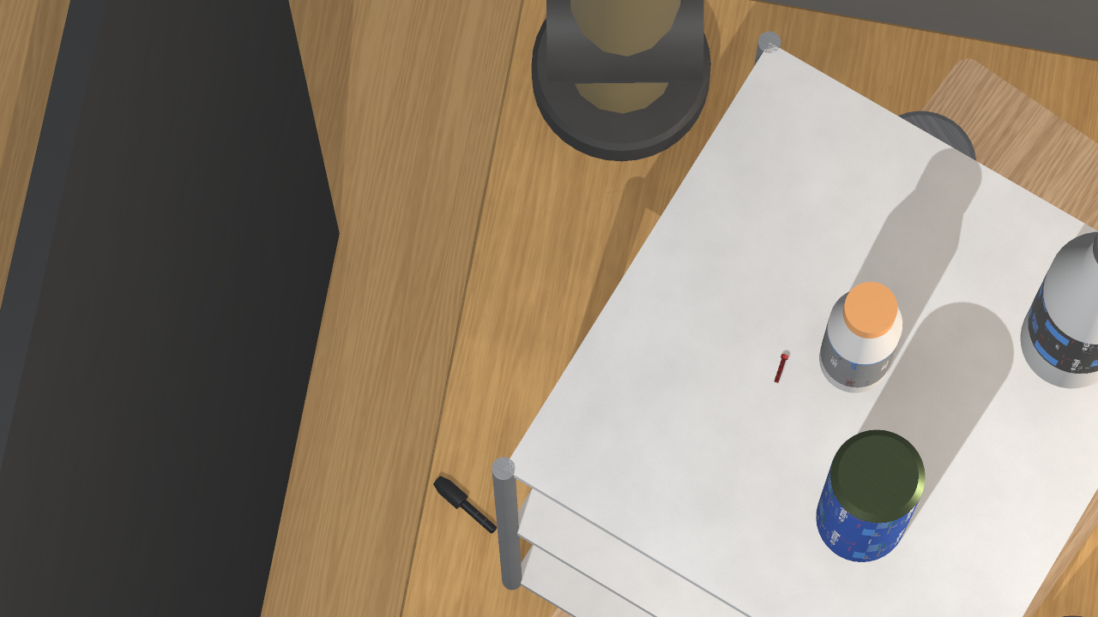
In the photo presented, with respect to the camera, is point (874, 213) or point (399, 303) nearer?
point (874, 213)

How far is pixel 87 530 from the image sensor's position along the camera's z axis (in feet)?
8.232

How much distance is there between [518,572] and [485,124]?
1.174 meters

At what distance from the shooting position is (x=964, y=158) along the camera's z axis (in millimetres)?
2352

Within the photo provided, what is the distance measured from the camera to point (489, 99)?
375.3 cm

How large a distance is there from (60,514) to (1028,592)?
591mm

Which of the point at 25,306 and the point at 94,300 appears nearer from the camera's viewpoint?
the point at 25,306

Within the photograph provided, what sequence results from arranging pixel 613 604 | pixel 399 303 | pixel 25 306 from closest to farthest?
pixel 25 306 → pixel 613 604 → pixel 399 303

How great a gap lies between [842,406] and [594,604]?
41.2cm

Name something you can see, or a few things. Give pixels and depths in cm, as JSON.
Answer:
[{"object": "plug", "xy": [461, 501], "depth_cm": 269.1}]

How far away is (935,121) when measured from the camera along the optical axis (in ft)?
8.693

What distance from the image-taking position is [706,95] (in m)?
2.753

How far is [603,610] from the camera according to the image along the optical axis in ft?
8.771

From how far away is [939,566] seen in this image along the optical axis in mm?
2293

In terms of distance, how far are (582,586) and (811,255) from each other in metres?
0.428

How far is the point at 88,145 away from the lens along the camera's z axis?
2.254 m

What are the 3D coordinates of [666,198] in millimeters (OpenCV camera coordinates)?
(83, -78, 2752)

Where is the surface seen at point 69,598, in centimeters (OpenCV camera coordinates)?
(-30.5, 18.5, 248.5)
